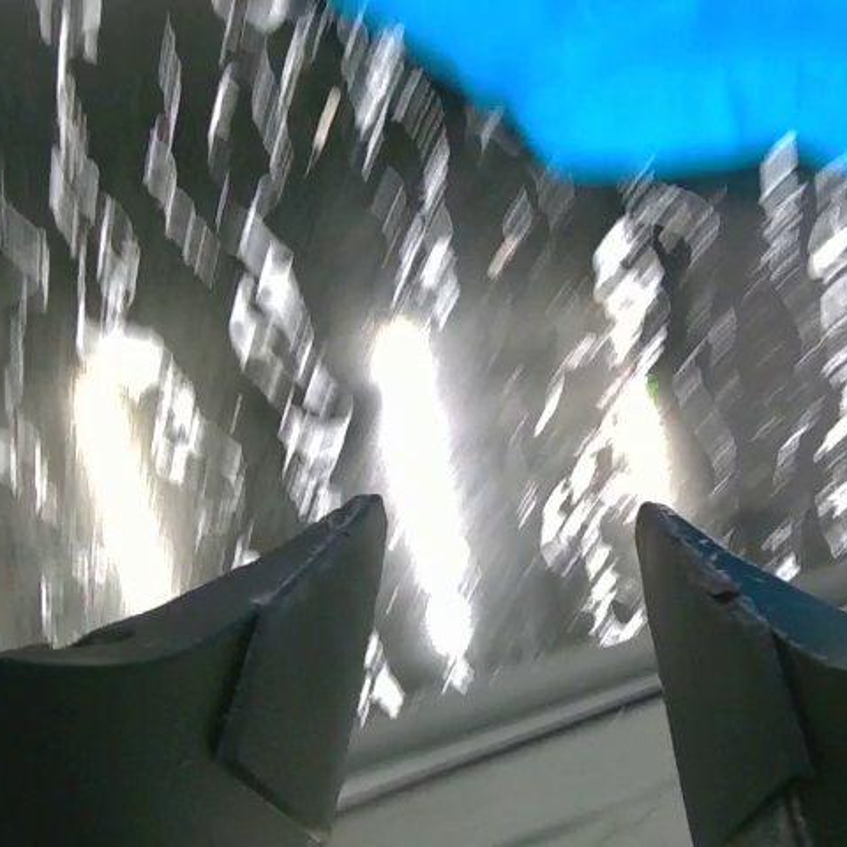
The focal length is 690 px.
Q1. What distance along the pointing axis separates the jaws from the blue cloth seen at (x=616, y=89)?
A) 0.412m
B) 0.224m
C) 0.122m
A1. B

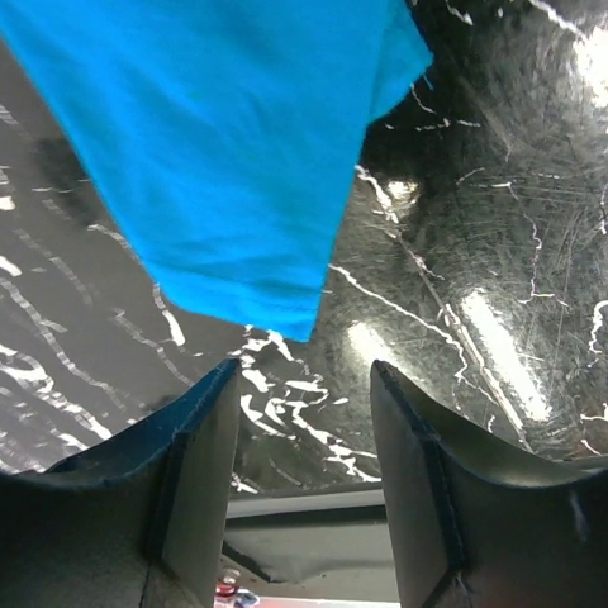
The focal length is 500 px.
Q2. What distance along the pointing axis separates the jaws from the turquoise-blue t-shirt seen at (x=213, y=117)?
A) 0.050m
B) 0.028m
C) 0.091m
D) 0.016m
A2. B

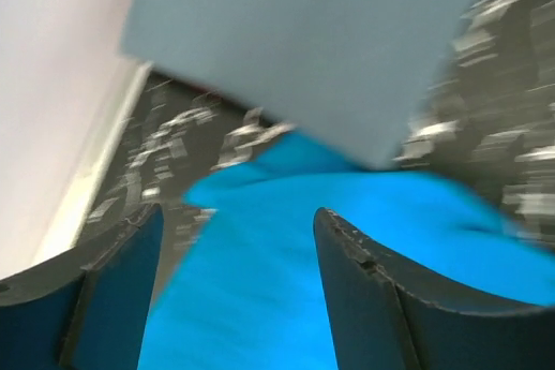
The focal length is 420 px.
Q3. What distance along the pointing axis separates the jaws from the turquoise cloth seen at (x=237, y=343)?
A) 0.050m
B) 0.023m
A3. B

